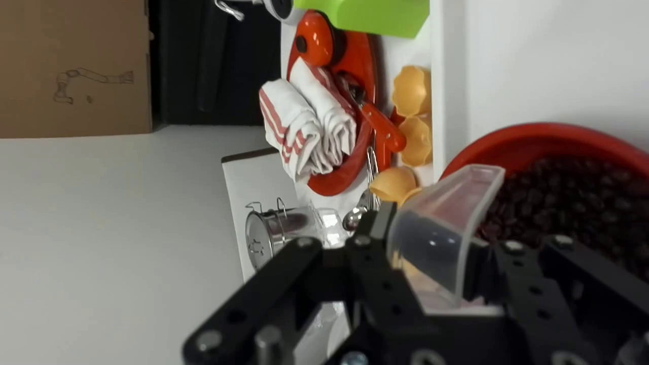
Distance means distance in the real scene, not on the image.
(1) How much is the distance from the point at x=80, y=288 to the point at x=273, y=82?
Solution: 77.8 centimetres
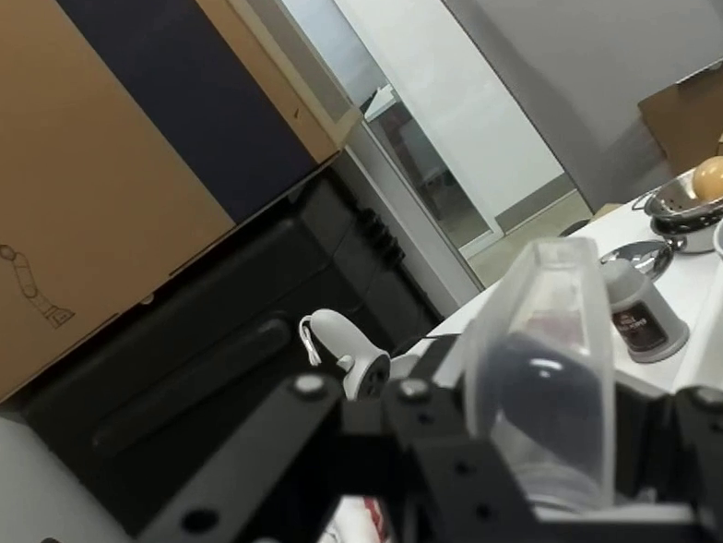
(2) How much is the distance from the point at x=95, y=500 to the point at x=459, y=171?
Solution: 274.8 centimetres
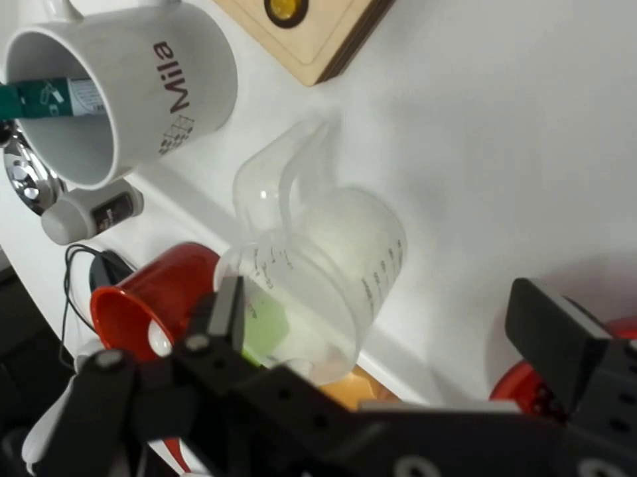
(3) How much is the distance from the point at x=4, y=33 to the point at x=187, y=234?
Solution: 21.3 centimetres
